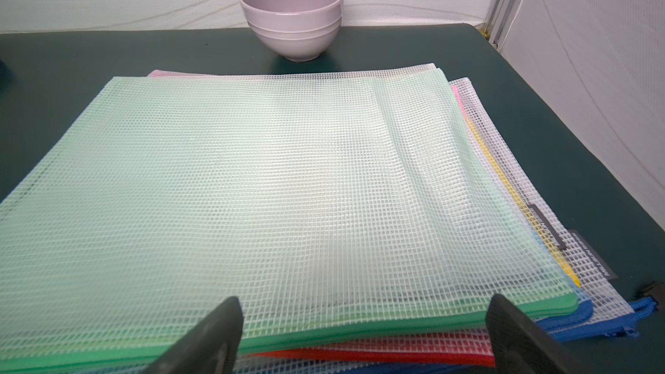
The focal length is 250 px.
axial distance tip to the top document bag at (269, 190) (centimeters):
10.8
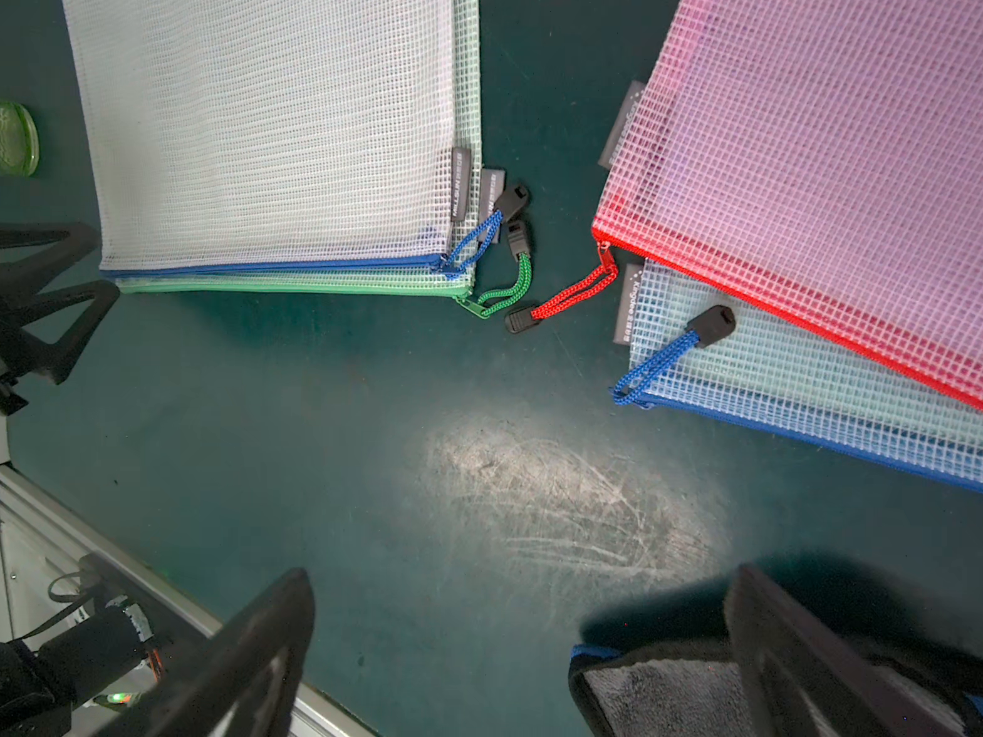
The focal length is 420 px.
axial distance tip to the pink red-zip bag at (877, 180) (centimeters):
11.1
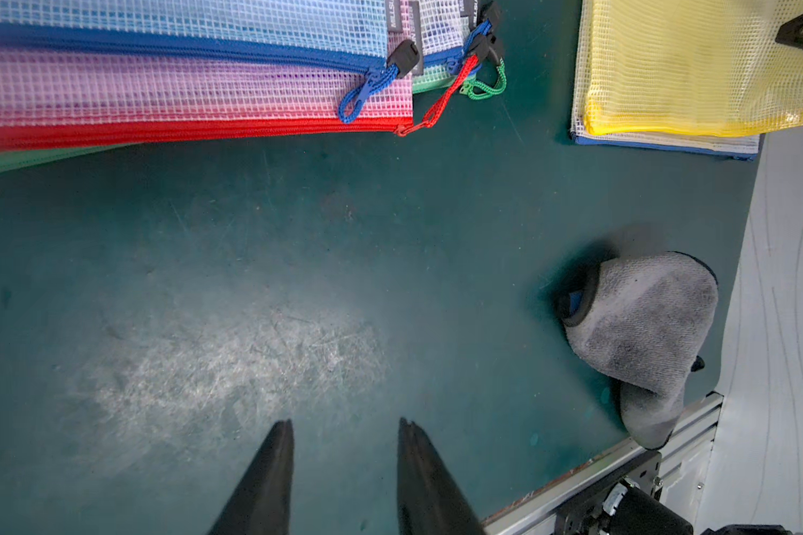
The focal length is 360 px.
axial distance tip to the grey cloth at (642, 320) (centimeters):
18.8
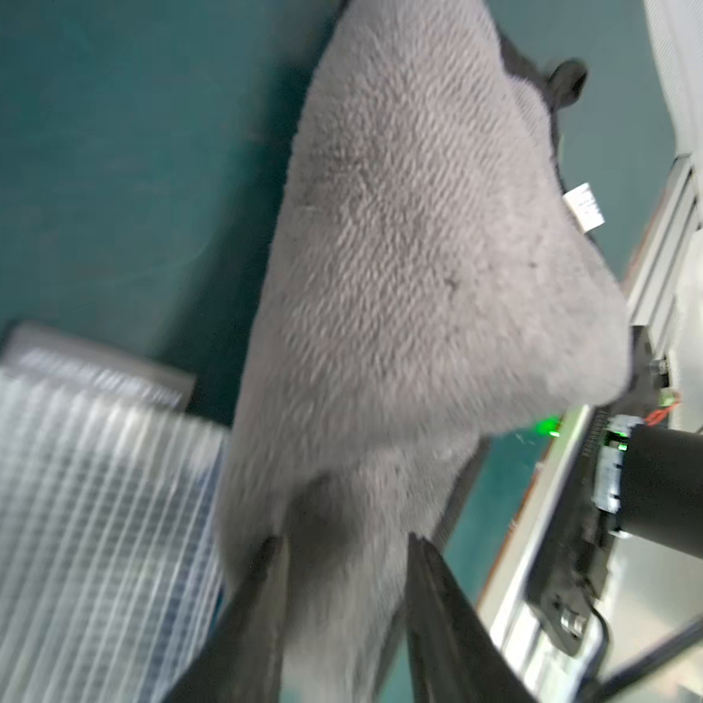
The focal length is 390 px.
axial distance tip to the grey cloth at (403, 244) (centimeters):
2.5
